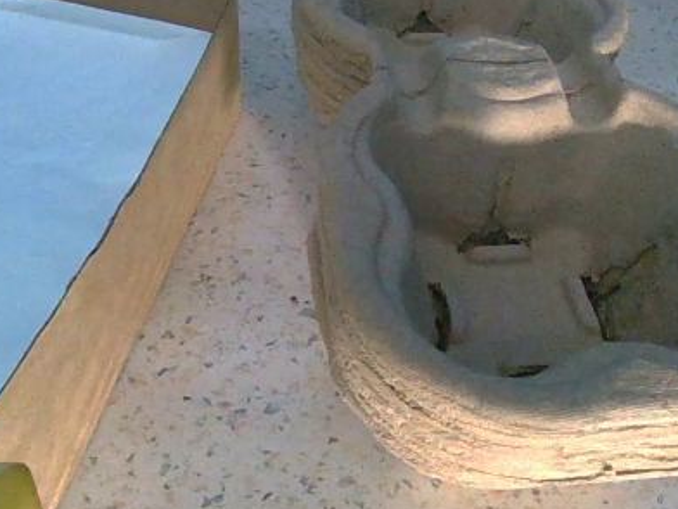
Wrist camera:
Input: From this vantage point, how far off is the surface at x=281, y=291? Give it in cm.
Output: Approx. 22.1 cm.
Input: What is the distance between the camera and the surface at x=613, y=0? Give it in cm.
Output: Approx. 21.1 cm.
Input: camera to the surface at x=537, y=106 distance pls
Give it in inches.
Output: Approx. 7.0 in.
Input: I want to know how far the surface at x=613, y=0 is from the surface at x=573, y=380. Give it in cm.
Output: Approx. 14.5 cm.
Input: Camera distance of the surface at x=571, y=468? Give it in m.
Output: Approx. 0.131 m.
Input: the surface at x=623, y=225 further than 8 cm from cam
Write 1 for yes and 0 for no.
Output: 1
